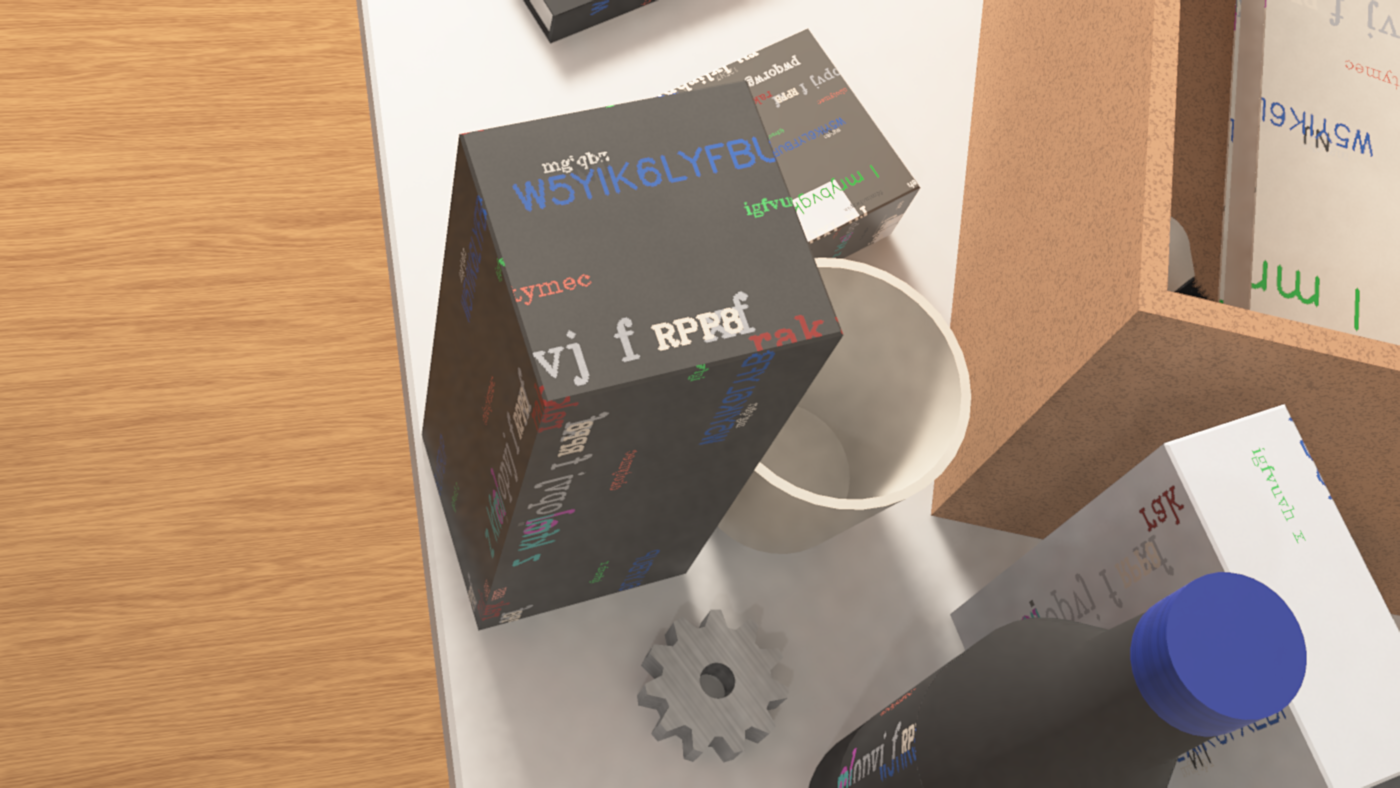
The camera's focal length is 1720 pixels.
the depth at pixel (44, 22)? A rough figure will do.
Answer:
Estimated at 144cm.
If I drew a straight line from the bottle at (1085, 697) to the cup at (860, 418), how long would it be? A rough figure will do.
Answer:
About 21cm.
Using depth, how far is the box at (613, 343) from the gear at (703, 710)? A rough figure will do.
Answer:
Estimated: 19cm.
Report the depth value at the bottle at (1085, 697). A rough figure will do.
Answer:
About 37cm from the camera.
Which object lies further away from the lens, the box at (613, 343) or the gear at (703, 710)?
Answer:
the gear
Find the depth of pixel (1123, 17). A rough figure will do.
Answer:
50cm from the camera.
